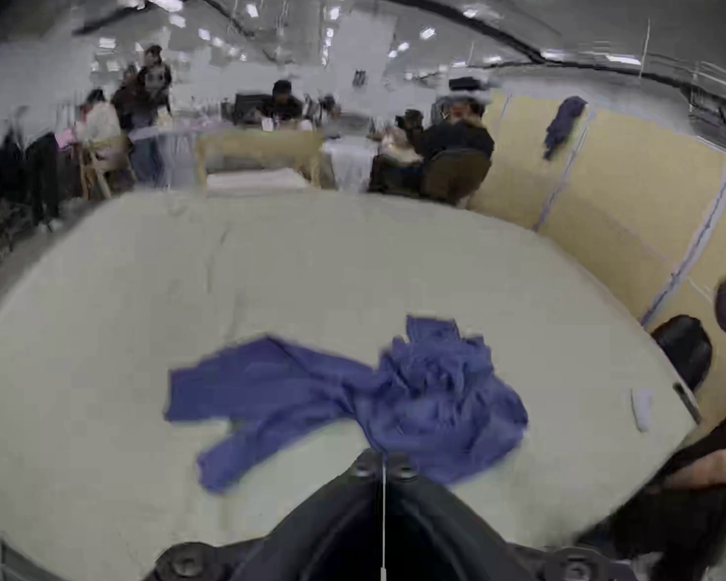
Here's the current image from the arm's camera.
Relative to the camera, point (385, 115) sits at a depth of five hundred fifty-six centimetres.
Point (398, 177) lies at roughly one hundred sixty-nine centimetres from the camera.
distance from point (398, 177) to point (385, 115) is roughly five hundred two centimetres
From where the picture was taken, point (547, 234) is about one hundred sixty centimetres away.
From where the picture was taken, point (574, 346) is about fifty-one centimetres away.
The z-distance from the camera to point (250, 164) is one hundred seventy-one centimetres.
As the crow flies, point (547, 234) to point (484, 210) is seventy-eight centimetres.
